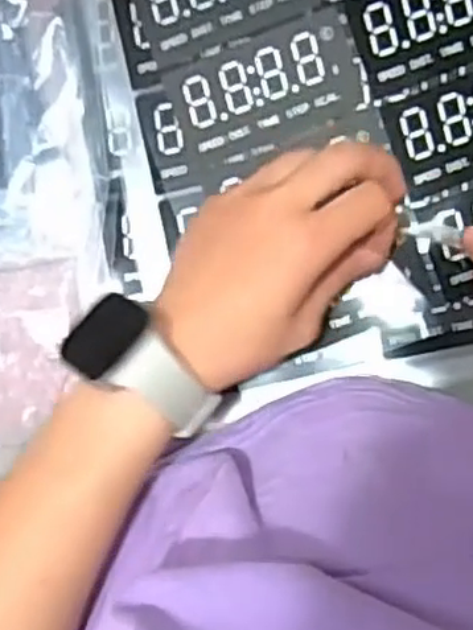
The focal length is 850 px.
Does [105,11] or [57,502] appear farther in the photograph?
[105,11]

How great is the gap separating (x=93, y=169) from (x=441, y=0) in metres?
0.19

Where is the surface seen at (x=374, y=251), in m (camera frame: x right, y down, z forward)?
(0.065, -0.029, 0.397)

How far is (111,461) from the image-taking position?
0.35m

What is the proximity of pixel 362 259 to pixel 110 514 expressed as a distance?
0.16 m

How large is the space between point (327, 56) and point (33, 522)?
25.8 cm

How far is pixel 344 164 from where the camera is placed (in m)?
0.38

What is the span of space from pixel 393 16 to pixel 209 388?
20.3cm

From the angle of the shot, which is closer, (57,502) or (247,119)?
(57,502)

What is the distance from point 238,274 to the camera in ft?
1.19

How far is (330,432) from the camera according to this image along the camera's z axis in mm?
358

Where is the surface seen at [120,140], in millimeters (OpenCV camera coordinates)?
(-56, -86, 449)

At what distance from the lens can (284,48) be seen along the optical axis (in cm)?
43.1

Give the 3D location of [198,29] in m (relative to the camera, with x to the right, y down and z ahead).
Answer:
(-0.017, -0.138, 0.439)

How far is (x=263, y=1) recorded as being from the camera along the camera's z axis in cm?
43.3

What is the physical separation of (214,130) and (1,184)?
10.9 centimetres

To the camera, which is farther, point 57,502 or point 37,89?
point 37,89

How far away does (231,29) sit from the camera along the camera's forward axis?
1.430ft

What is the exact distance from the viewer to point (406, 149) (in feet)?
1.38

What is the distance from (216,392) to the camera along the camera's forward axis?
1.210 feet

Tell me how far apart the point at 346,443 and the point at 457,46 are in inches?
8.02
